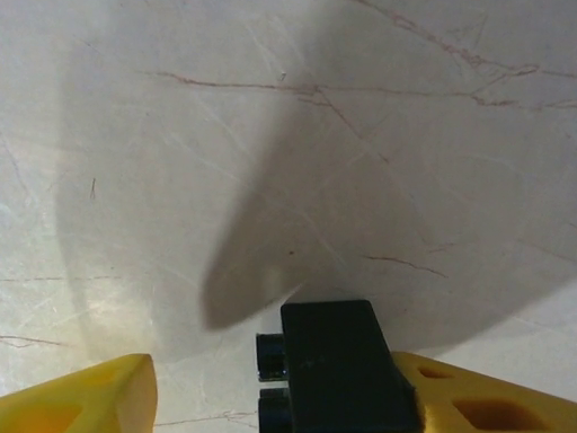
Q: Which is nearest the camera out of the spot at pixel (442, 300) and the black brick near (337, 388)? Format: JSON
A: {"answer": "black brick near (337, 388)"}
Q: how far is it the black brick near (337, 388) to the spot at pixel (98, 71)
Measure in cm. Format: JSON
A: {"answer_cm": 6.4}
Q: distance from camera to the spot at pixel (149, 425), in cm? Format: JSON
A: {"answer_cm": 8.7}
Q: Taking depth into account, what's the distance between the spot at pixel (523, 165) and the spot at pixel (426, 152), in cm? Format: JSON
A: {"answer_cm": 1.9}
